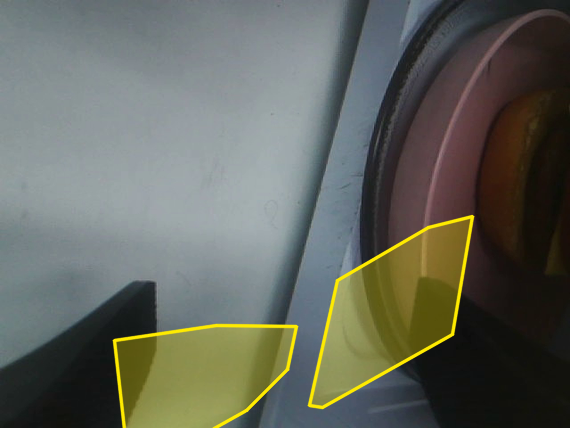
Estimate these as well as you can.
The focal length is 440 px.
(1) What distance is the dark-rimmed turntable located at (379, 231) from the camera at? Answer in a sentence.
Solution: The range from the camera to the dark-rimmed turntable located at (379, 231) is 206 millimetres.
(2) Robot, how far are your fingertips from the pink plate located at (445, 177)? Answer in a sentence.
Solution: The pink plate located at (445, 177) lies roughly 156 millimetres from the fingertips.
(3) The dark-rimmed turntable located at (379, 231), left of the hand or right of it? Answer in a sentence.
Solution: With respect to the fingers, the dark-rimmed turntable located at (379, 231) is located on the right.
